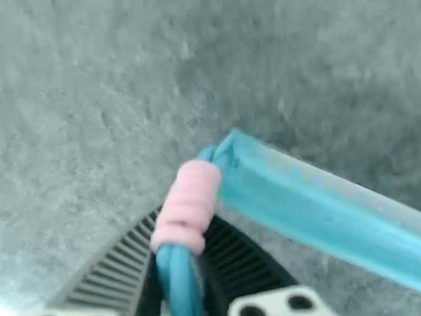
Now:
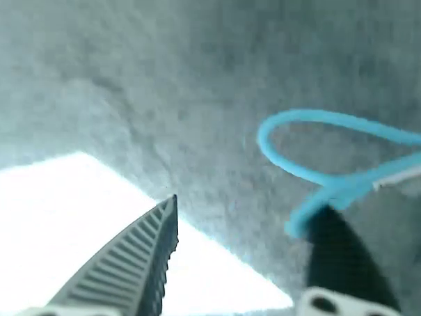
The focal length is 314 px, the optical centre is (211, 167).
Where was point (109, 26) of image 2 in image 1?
out of view
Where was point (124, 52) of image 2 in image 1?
out of view
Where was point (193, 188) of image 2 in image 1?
[13, 276]
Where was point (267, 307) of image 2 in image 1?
out of view
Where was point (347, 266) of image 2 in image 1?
on the gripper
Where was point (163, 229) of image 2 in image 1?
on the gripper
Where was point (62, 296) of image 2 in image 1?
on the gripper
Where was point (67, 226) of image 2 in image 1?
out of view
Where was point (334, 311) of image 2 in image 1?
on the gripper
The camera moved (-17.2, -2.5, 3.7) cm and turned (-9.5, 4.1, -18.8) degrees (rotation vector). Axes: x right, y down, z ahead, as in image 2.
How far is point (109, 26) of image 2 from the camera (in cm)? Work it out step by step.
In image 1: out of view, so can't triangulate
Depth: about 17.6 cm
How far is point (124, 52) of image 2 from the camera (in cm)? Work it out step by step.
In image 1: out of view, so can't triangulate
Depth: about 18.0 cm
